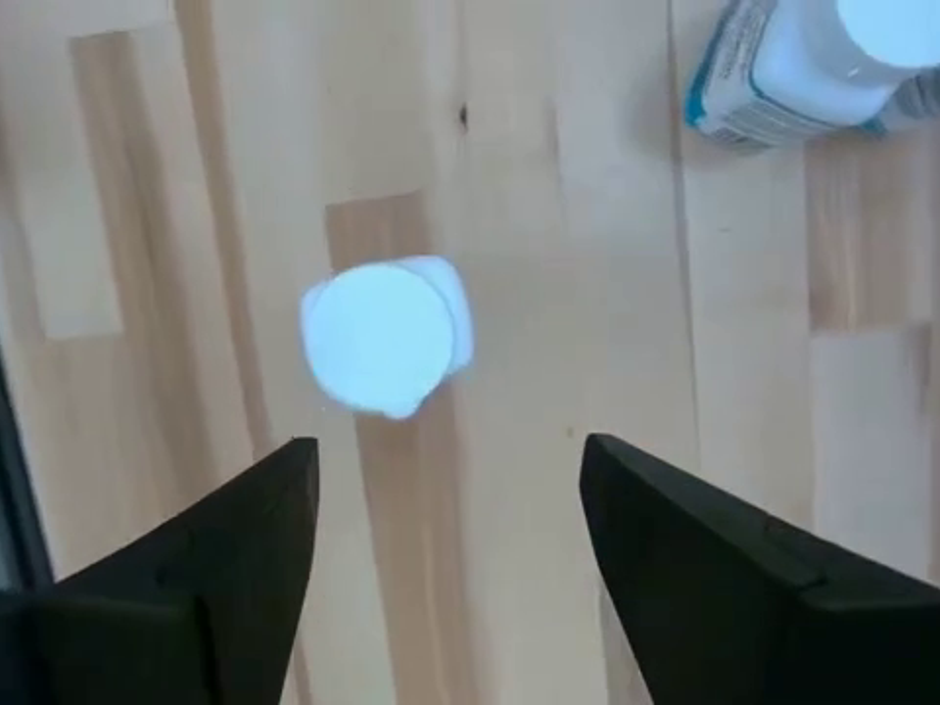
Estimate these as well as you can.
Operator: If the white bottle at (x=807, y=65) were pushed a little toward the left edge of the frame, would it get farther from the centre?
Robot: no
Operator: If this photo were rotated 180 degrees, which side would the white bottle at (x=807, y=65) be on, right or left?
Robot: left
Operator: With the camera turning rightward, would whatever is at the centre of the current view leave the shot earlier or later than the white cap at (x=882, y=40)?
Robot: earlier
